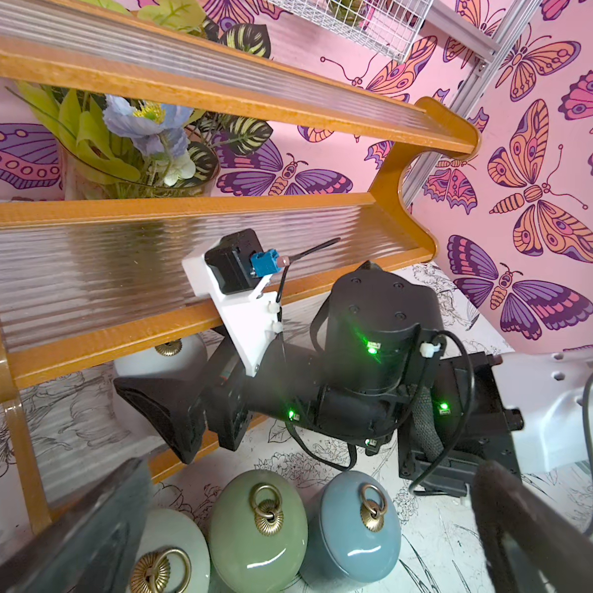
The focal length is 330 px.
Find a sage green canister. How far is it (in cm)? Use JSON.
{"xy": [258, 520], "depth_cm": 23.6}
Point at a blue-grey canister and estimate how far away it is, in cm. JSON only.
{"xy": [353, 548], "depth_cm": 25.4}
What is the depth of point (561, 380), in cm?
21.7
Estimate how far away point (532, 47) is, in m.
0.669
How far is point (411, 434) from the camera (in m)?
0.223
